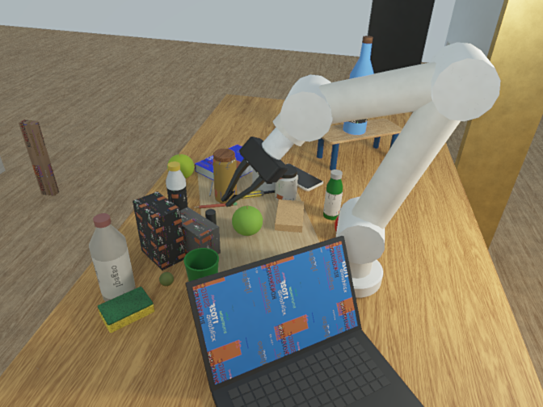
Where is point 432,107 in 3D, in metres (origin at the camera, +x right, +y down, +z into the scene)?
(0.270, -0.160, 0.698)

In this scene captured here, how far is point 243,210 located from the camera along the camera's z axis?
3.500 ft

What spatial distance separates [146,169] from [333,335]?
2.090 metres

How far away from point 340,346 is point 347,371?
0.179ft

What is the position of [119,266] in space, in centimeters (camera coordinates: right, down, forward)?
(-30.0, 12.4, 85.3)

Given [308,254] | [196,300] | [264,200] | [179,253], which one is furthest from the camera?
[264,200]

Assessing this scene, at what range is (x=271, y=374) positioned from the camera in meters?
0.751

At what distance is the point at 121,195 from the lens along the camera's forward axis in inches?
94.72

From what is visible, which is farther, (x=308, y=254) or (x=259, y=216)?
(x=259, y=216)

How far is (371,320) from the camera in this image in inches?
34.43

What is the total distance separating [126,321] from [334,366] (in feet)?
1.351

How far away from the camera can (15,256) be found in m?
1.961

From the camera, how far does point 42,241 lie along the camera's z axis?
2050mm

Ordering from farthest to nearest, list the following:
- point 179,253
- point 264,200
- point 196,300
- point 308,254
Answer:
point 264,200, point 179,253, point 308,254, point 196,300

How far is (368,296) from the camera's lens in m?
0.930

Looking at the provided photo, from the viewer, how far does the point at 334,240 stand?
816 mm

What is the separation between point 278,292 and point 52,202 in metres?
1.966

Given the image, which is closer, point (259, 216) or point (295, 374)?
point (295, 374)

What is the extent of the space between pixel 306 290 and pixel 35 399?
0.491 meters

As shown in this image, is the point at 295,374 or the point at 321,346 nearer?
the point at 295,374

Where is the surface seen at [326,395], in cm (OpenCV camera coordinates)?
(9.5, 32.8, 71.9)

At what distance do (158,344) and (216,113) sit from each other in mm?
1165

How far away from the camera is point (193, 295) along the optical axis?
2.334 ft
